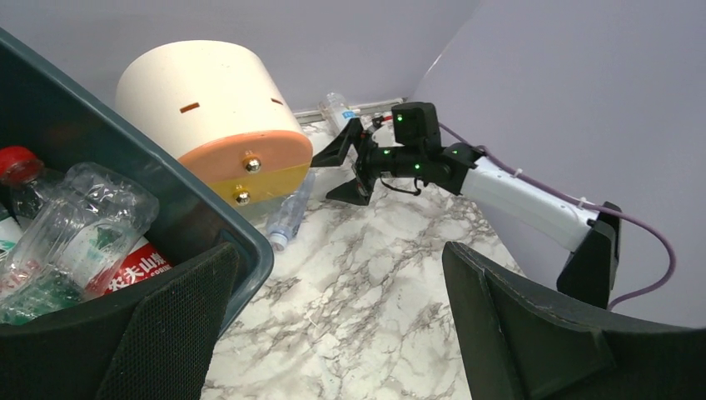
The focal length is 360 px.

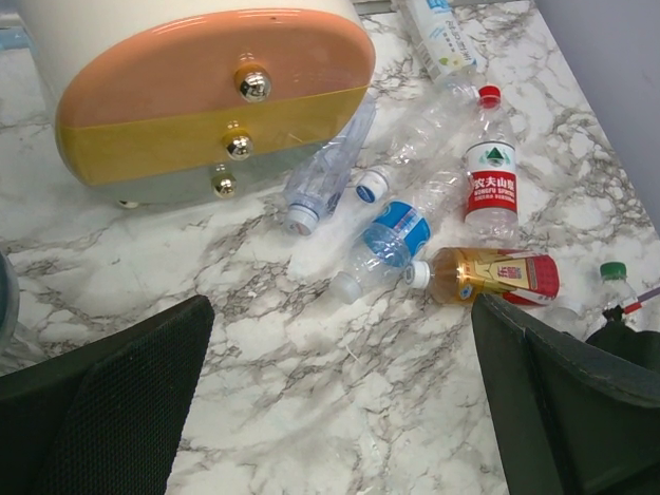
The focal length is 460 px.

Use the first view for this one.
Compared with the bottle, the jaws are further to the right in the image.
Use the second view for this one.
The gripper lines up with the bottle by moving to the right.
